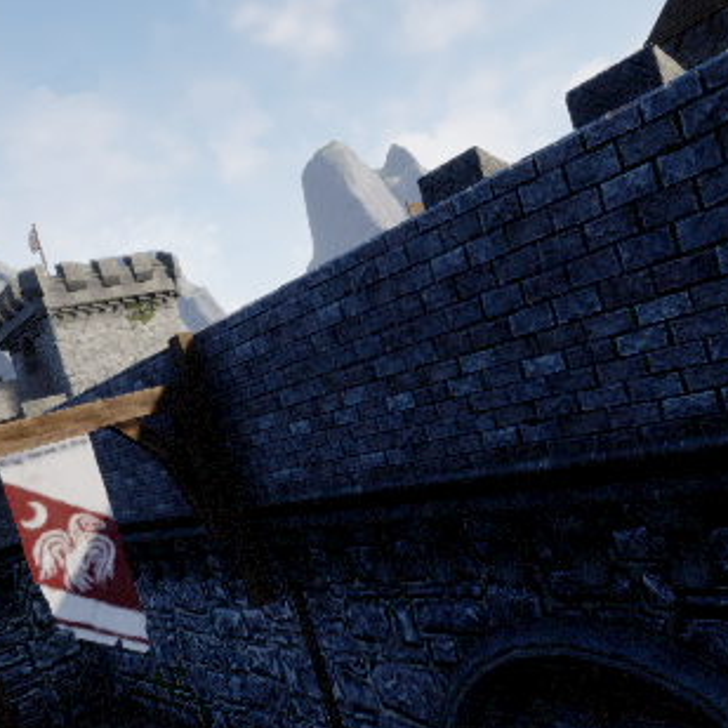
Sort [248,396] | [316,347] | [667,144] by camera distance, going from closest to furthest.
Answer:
[667,144], [316,347], [248,396]

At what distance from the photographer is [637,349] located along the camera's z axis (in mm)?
5835

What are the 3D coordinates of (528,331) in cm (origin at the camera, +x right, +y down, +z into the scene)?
(144, -26, 655)

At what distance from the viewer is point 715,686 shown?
6.22 meters

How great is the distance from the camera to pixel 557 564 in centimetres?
742

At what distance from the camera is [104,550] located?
9.20 meters

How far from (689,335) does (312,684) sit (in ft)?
27.3

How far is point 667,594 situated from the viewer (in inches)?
258

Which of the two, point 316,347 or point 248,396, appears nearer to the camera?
point 316,347

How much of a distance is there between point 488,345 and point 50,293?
5102 centimetres

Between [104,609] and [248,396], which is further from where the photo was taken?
[248,396]

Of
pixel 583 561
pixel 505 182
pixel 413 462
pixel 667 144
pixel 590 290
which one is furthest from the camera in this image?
pixel 413 462

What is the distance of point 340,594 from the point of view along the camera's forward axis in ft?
33.7

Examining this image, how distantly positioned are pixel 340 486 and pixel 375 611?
6.60 ft

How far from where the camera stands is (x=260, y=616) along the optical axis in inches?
472

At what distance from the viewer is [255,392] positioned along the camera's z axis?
32.5 feet

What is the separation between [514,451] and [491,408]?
45 centimetres

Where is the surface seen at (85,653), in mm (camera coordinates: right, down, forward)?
(-6750, 7108, 18093)

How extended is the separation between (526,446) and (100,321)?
171 ft

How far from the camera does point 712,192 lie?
5.21 metres

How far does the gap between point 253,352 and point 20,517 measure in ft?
11.0

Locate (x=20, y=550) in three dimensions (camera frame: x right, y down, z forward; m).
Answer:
(-7.93, 4.36, 17.36)

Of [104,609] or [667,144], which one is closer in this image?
[667,144]
